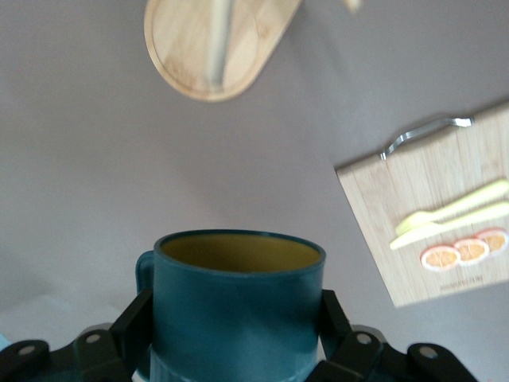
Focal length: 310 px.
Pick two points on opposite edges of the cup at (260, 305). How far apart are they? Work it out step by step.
Physical span: about 6.8 cm
Endpoints: (153, 305), (320, 305)
Apparent span = 320 - 153 = 167 px
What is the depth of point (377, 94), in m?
0.379
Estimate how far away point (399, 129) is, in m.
0.403
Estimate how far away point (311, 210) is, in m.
0.483
